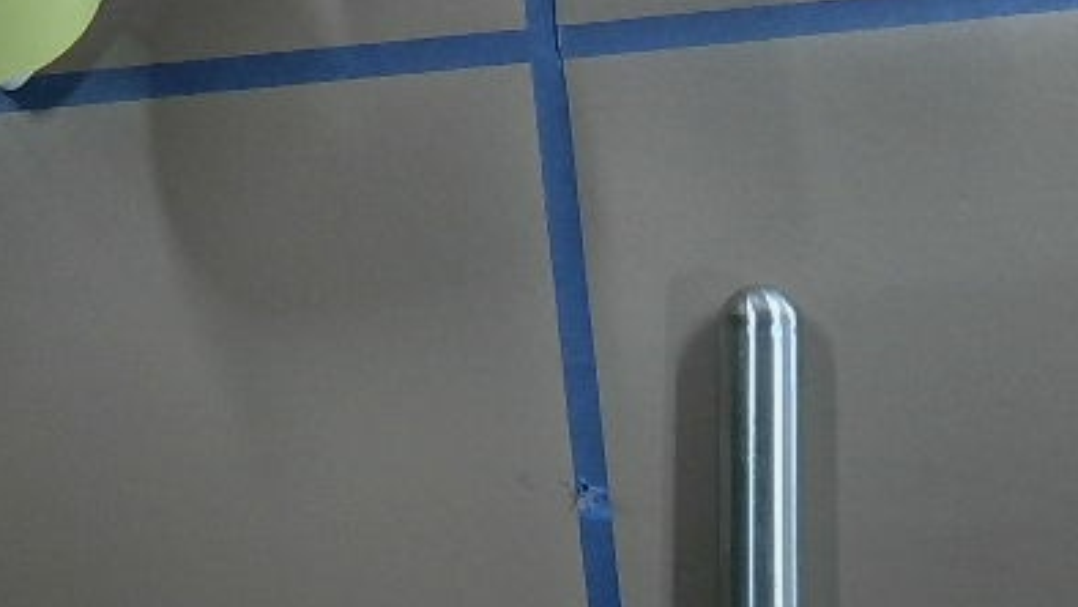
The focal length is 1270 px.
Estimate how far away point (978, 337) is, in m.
0.38
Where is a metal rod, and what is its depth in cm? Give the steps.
Pixel: (759, 332)
Opposite edges: (723, 597), (797, 597)
Span in the image = 797 − 723 = 74 px
Physical span ≈ 2.1 cm
Distance from the camera = focal length × physical span ÷ span in the image = 1270 × 2.1 ÷ 74 = 36.0 cm
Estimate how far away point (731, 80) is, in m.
0.38
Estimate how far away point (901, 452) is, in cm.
37.8
